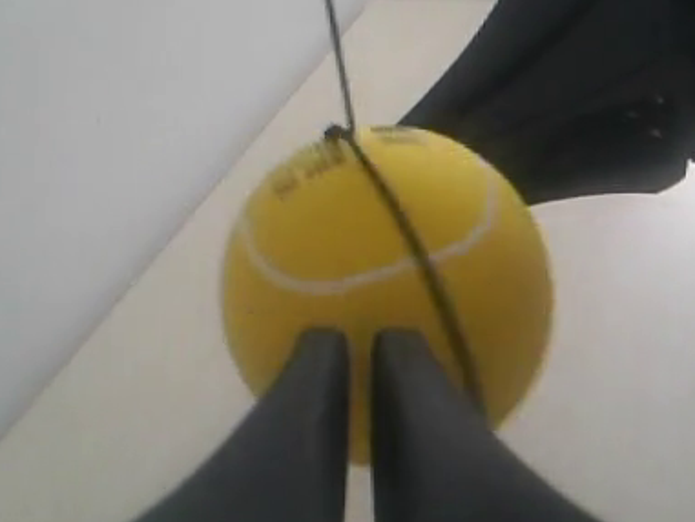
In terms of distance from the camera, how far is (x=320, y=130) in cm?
63.5

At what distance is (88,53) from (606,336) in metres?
0.293

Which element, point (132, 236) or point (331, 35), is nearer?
point (132, 236)

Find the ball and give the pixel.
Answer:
(336, 252)

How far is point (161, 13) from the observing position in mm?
511

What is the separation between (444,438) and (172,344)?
0.405 meters

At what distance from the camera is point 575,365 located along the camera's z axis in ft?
1.351

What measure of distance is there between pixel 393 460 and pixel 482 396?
0.143ft

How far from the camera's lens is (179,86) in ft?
1.774

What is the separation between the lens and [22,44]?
16.39 inches

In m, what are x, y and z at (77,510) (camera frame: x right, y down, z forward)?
(-0.115, 0.106, 0.400)

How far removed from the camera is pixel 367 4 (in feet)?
2.608

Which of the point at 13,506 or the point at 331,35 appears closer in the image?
the point at 13,506

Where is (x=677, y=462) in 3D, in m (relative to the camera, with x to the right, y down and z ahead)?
(0.130, 0.079, 0.361)

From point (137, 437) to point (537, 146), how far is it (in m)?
0.296

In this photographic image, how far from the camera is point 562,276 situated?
18.23 inches

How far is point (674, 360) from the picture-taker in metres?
0.403

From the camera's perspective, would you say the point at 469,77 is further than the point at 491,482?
Yes
